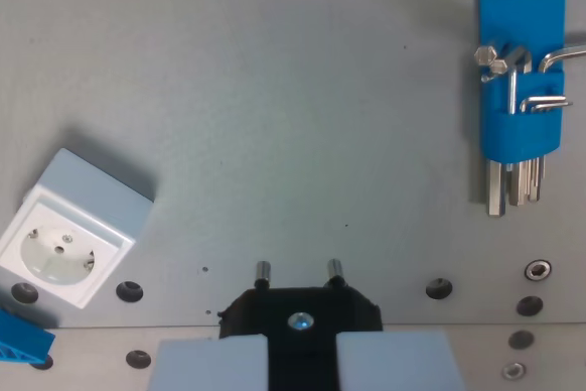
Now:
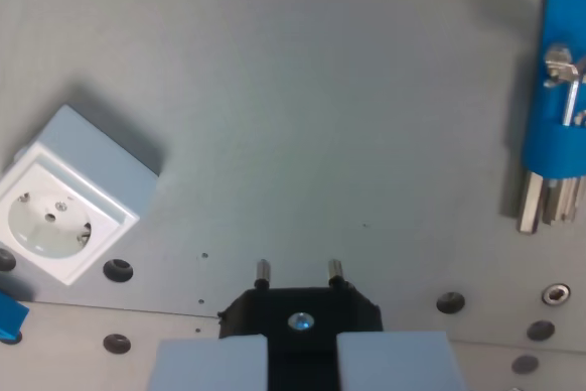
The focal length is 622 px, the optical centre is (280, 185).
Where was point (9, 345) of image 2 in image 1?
[42, 370]
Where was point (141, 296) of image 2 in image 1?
[153, 313]
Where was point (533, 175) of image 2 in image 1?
[491, 163]
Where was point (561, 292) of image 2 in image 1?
[542, 268]
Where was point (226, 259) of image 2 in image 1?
[225, 270]
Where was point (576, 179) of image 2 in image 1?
[531, 161]
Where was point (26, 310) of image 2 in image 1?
[52, 336]
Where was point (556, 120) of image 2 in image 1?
[502, 110]
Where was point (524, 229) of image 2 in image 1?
[492, 213]
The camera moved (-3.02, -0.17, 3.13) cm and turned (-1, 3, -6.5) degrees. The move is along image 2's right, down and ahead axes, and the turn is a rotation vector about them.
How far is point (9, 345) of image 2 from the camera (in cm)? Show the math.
Match in image 1: (42, 370)
Lens distortion: small
With the camera's turn undone = (42, 370) rotated by (1, -3, 6.5) degrees = (-14, 332)
Shift in x = -14 − 9 = -23 px
Pixels from centre = -14 − 280 = -294 px
Depth = (focal length × move right − pixels from centre × move ahead) ÷ shift = (622 × (-3.02) − (-294) × 3.13) ÷ (-23) = (-1878.44 − (-920.22)) ÷ (-23) = -958.22 ÷ (-23) = 41.7 cm
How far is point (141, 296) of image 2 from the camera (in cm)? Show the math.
Match in image 1: (153, 313)
Lens distortion: small
With the camera's turn undone = (153, 313) rotated by (1, -3, 6.5) degrees = (106, 286)
Shift in x = 106 − 141 = -35 px
Pixels from centre = 106 − 280 = -174 px
Depth = (focal length × move right − pixels from centre × move ahead) ÷ shift = (622 × (-3.02) − (-174) × 3.13) ÷ (-35) = (-1878.44 − (-544.62)) ÷ (-35) = -1333.82 ÷ (-35) = 38.1 cm
